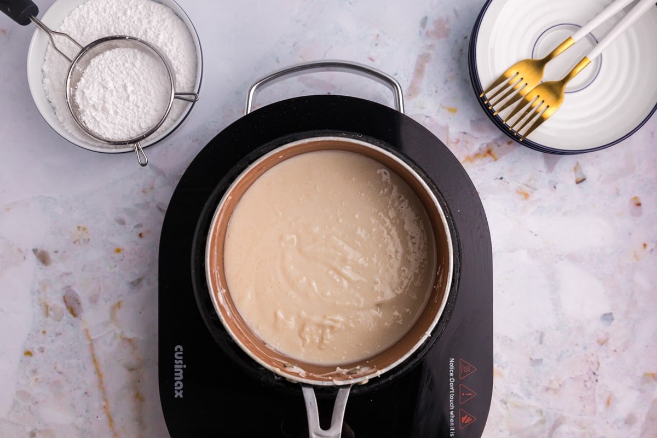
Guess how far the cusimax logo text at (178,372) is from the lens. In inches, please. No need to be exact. 20
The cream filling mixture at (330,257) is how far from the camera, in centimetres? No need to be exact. 48
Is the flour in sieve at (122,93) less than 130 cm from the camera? Yes
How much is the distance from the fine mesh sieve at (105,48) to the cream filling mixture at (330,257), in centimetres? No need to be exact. 26
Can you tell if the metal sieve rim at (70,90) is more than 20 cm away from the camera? Yes
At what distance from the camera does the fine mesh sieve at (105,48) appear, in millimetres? 532
